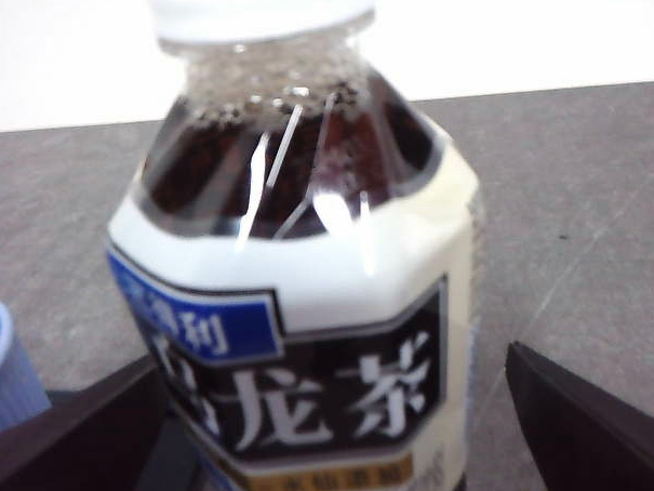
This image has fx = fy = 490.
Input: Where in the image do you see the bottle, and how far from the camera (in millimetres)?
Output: x=298, y=310, 60 mm
